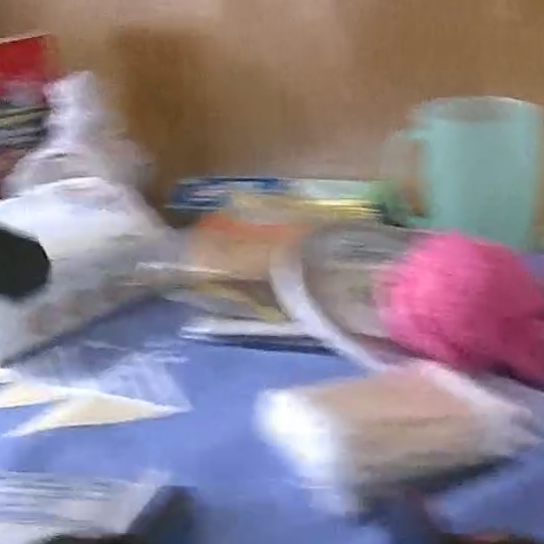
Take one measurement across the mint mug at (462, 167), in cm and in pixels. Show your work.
Real size ~ 8.5 cm
Opposite edges: (418, 163), (543, 177)
Apparent size = sqrt((543 - 418)**2 + (177 - 163)**2) = 126 px
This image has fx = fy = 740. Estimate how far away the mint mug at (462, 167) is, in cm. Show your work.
Depth = focal length * real size / apparent size = 740 * 8.5 / 126 = 49.9 cm
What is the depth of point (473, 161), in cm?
46.6
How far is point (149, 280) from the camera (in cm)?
45.3
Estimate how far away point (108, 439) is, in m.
0.295
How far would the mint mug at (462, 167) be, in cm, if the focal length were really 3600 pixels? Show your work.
Depth = focal length * real size / apparent size = 3600 * 8.5 / 126 = 242.9 cm
